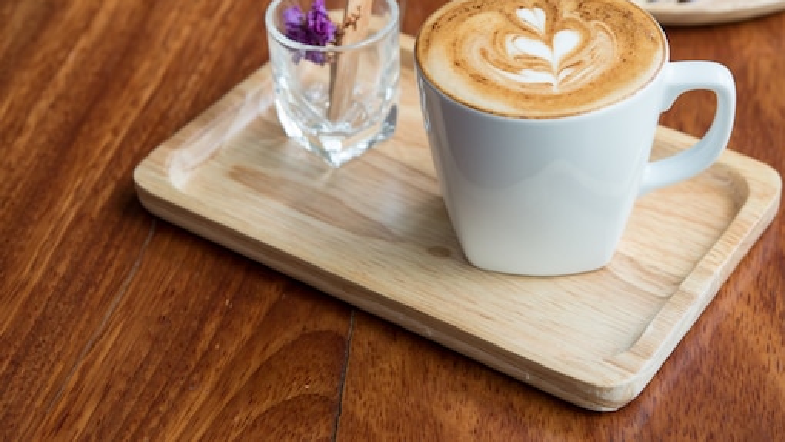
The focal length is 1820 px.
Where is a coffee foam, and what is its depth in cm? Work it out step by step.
Location: (539, 50)
Edge pixels: (416, 50), (665, 46)
Apparent span = √((665 - 416)² + (50 - 46)²) = 249 px
True span ≈ 9.2 cm
Depth = focal length · true span / apparent span = 1820 · 9.2 / 249 = 67.2 cm
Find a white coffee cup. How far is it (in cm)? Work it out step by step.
Location: (554, 151)
Edge pixels: (416, 71), (684, 179)
Apparent span = √((684 - 416)² + (179 - 71)²) = 289 px
True span ≈ 10.7 cm
Depth = focal length · true span / apparent span = 1820 · 10.7 / 289 = 67.4 cm
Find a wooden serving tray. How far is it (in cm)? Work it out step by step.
Location: (420, 250)
Edge pixels: (134, 171), (707, 301)
Apparent span = √((707 - 134)² + (301 - 171)²) = 588 px
True span ≈ 23.1 cm
Depth = focal length · true span / apparent span = 1820 · 23.1 / 588 = 71.5 cm
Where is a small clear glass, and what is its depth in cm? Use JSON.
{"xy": [322, 66], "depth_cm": 76.8}
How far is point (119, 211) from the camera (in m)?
0.75
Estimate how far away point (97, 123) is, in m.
0.80
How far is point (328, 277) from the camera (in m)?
0.70
